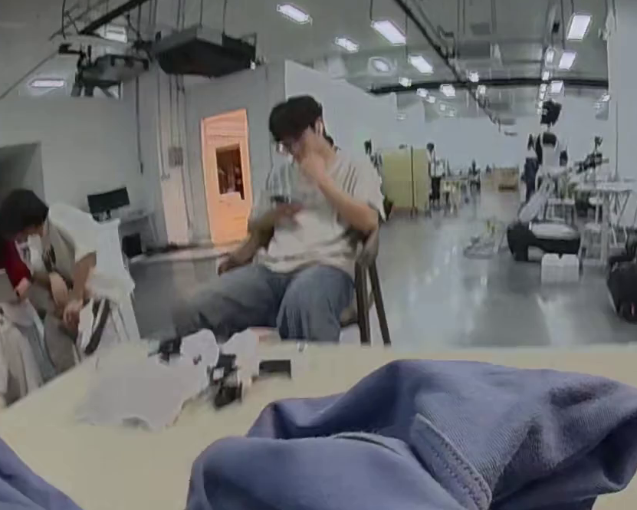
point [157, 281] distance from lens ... 18.6 feet
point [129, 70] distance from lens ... 24.1 feet
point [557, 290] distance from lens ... 9.3 feet
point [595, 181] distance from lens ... 10.9 feet
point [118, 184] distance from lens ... 24.6 feet
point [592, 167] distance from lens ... 11.1 feet
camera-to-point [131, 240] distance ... 23.2 feet
